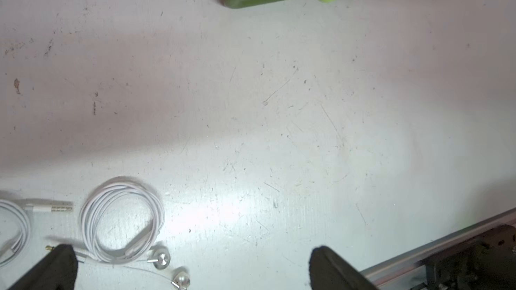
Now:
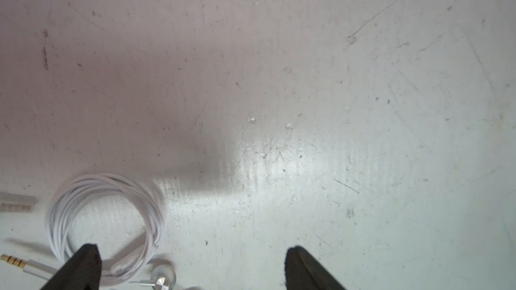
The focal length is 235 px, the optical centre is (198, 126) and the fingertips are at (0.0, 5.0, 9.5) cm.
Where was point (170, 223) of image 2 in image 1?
[166, 217]
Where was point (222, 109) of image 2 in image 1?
[199, 140]
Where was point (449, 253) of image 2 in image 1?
[333, 229]
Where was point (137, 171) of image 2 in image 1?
[147, 181]
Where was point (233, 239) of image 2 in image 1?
[206, 227]
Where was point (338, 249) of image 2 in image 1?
[271, 230]
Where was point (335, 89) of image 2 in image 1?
[259, 129]
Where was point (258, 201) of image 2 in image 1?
[221, 198]
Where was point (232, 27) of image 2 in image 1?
[204, 94]
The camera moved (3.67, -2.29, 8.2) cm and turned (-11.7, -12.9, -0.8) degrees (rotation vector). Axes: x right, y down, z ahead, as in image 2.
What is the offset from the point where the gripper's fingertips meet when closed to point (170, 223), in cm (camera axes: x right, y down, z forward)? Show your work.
Match in image 1: (166, 217)
Lens distortion: small
Corrected for the turn = (166, 217) rotated by (11.7, 12.9, 0.8) degrees = (219, 165)
Shift in y = 165 - 223 = -58 px
Pixels from centre = 165 - 126 = 39 px
Depth = (focal length * move down - pixels from centre * move ahead) / shift = (235 * (-2.29) - 39 * 8.2) / (-58) = (-538.15 - 319.8) / (-58) = -857.95 / (-58) = 14.8 cm
Right of the camera ≈ -1.8 cm
Down from the camera ≈ 5.7 cm
Offset = (right, down, depth) - fingertips = (-1.8, 5.7, 14.8) - (0.0, 5.0, 9.5) = (-1.8, 0.7, 5.3) cm
Between the fingers? no
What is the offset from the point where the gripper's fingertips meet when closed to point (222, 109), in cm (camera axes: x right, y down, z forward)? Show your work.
Match in image 1: (199, 140)
Lens distortion: small
Corrected for the turn = (199, 140) rotated by (11.7, 12.9, 0.8) degrees = (253, 92)
Shift in x = 253 - 222 = 31 px
Pixels from centre = 253 - 198 = 55 px
Depth = (focal length * move right - pixels from centre * move ahead) / shift = (235 * 3.67 - 55 * 8.2) / 31 = (862.45 - 451) / 31 = 411.45 / 31 = 13.3 cm
Right of the camera = (x - centre x) * depth / focal length = (222 - 198) * 13.3 / 235 = 1.4 cm
Down from the camera = (y - centre y) * depth / focal length = (109 - 126) * 13.3 / 235 = -1.0 cm
Offset = (right, down, depth) - fingertips = (1.4, -1.0, 13.3) - (0.0, 5.0, 9.5) = (1.4, -6.0, 3.8) cm
Between the fingers? no
